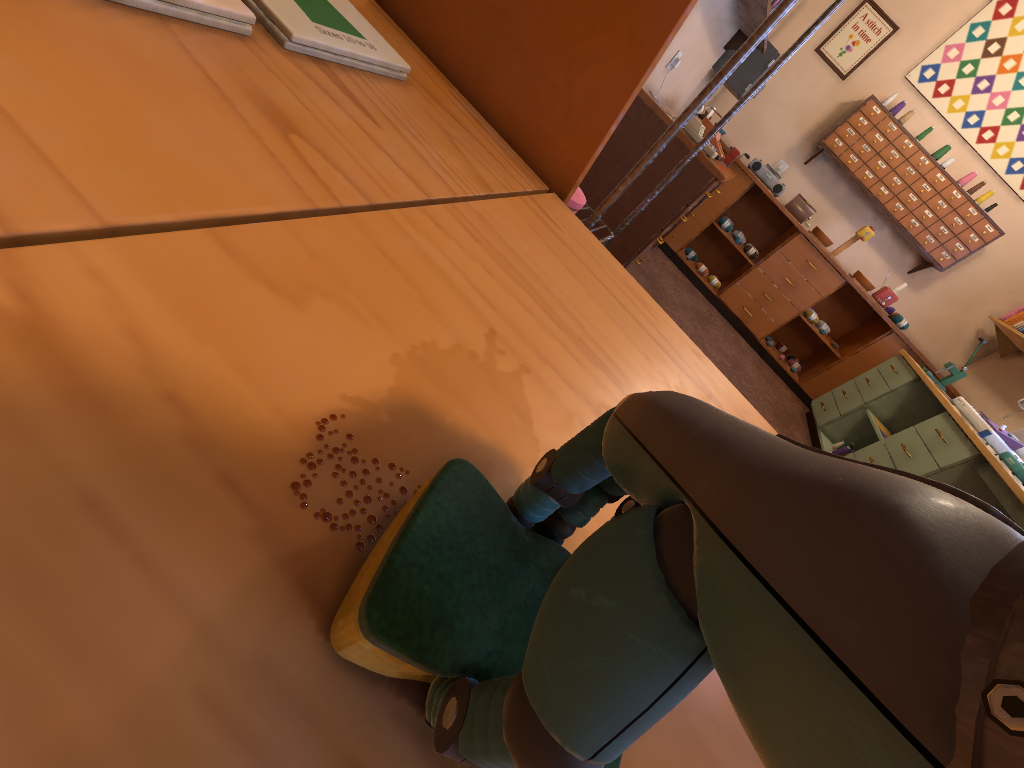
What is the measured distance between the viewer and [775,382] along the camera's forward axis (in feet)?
11.83

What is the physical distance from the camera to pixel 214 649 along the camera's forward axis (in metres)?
0.12

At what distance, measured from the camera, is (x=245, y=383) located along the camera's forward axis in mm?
161

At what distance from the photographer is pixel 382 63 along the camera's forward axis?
0.40 metres

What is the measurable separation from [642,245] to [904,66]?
2615 mm

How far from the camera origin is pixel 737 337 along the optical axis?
12.126 ft

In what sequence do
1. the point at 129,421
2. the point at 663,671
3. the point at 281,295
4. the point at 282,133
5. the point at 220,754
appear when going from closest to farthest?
the point at 663,671 → the point at 220,754 → the point at 129,421 → the point at 281,295 → the point at 282,133

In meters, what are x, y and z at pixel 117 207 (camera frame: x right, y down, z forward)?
(-0.154, -0.069, 0.172)

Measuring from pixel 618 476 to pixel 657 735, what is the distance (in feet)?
0.47

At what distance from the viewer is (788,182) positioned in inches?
140.65

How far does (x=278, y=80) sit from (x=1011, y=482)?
9.010 feet

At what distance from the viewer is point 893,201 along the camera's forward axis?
3180 mm

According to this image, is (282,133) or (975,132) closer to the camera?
(282,133)

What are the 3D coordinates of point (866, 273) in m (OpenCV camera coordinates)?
(2.883, -0.899, 3.577)

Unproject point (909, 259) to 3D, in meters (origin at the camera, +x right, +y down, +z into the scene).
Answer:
(3.096, -0.970, 3.426)

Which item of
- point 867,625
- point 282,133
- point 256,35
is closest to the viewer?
point 867,625

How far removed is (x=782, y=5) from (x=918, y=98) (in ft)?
13.31

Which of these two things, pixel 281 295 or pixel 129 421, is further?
pixel 281 295

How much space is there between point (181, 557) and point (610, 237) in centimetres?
83.7

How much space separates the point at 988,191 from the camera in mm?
3097

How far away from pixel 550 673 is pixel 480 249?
29.3 cm

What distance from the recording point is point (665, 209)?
219.2 cm

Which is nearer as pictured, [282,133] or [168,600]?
[168,600]
